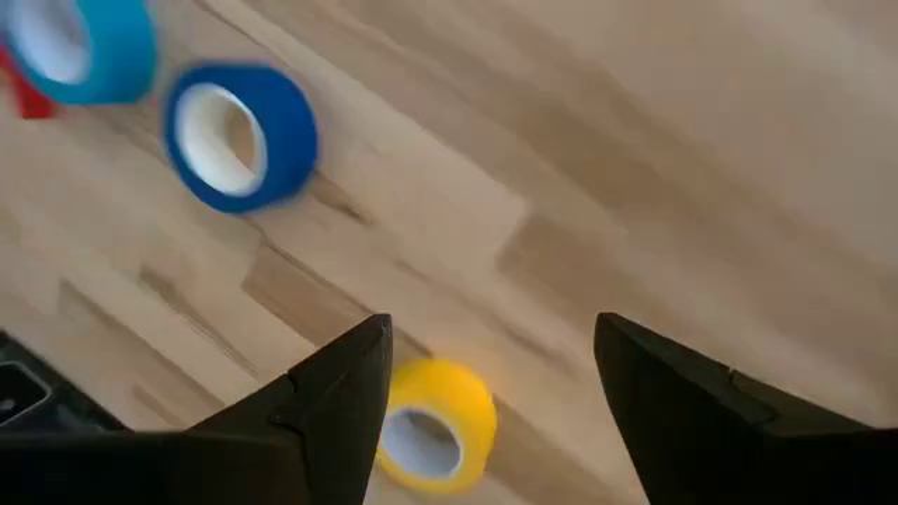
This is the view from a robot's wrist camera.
### I need the offset from my fingertips to the yellow tape roll @ (438, 434) along my own left/right, up/down and forward/back axes. A rough figure will do.
Left: 20 mm, down: 94 mm and forward: 69 mm.

